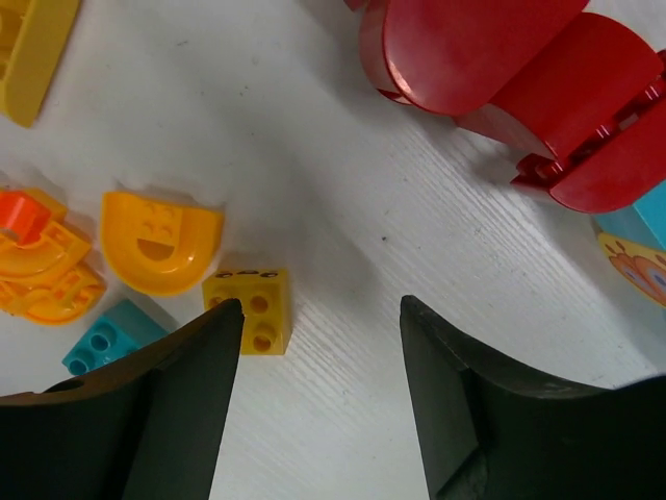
In the gripper's forward direction, the gap from the tips to the yellow block seen at (x=262, y=291) measures 1.1 centimetres.
